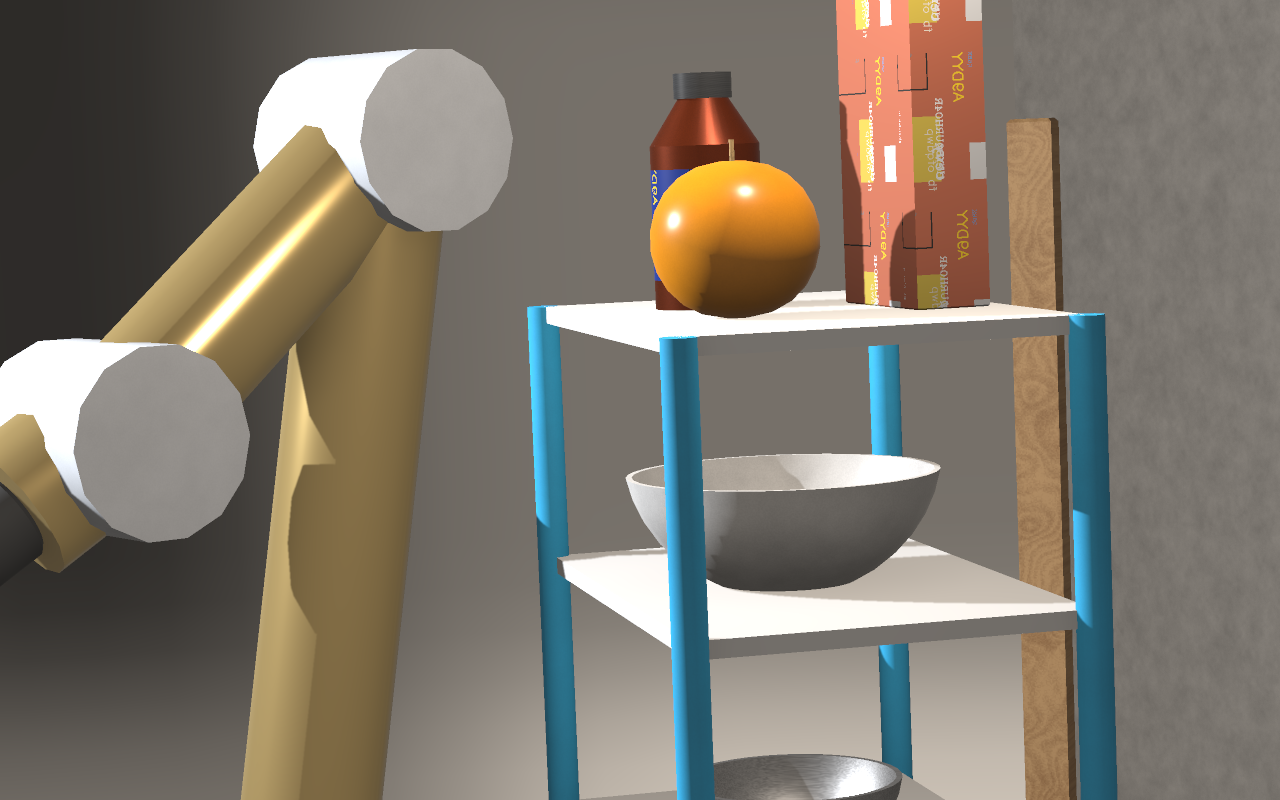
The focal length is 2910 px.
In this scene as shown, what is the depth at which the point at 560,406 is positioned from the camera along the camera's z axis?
156.7 cm

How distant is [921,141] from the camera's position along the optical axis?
1.396 meters

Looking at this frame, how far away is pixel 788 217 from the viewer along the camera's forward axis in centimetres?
136.8

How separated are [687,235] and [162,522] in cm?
38.2

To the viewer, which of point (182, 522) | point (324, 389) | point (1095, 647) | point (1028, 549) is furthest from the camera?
point (1028, 549)

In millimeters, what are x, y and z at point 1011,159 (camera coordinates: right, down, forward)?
(431, -279, 3374)

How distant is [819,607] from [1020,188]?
6.772 ft

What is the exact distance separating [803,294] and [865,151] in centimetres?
15.0

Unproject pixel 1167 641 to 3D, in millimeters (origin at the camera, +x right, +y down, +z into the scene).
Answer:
(1144, 524, 6299)

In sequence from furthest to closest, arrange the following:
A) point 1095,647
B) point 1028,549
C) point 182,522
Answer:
point 1028,549 → point 182,522 → point 1095,647

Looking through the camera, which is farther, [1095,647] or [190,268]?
[190,268]

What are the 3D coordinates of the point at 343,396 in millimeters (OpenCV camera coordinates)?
(-174, -2, 1702)

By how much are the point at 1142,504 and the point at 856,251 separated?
4.983 meters

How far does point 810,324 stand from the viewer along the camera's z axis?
133.0 centimetres

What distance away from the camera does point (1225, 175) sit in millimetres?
5999

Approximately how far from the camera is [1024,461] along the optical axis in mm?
3404

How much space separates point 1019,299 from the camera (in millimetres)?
3387

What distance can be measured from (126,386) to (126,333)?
0.064 meters

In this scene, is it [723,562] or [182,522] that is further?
[182,522]

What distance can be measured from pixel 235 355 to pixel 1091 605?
0.541 metres

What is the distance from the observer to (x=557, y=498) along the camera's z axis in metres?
1.568

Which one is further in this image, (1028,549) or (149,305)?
(1028,549)

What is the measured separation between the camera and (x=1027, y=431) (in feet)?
11.151
